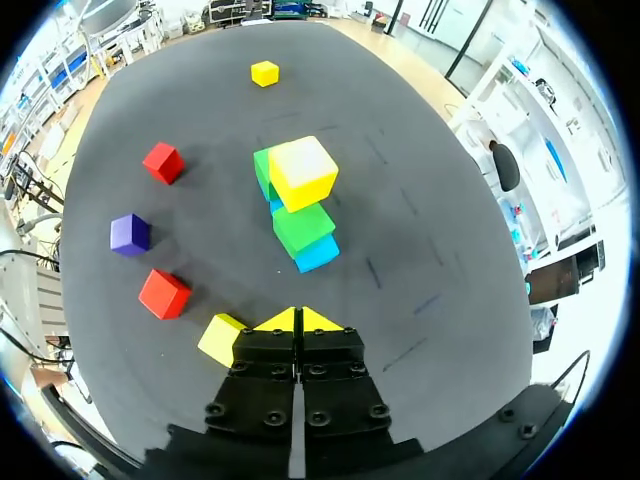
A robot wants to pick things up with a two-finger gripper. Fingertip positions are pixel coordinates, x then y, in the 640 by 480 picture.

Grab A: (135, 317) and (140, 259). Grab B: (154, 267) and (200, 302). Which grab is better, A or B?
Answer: B

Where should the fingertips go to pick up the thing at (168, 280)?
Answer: [[170, 326], [174, 264]]

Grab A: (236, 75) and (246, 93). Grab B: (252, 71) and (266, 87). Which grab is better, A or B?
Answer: B

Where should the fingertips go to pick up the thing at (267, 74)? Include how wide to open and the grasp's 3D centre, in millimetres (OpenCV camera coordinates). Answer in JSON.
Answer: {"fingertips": [[241, 81], [286, 74]], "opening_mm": 70, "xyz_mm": [-63, -237, 255]}

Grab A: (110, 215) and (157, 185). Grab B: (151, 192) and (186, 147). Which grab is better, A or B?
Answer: B

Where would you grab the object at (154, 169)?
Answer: [[141, 189], [193, 147]]

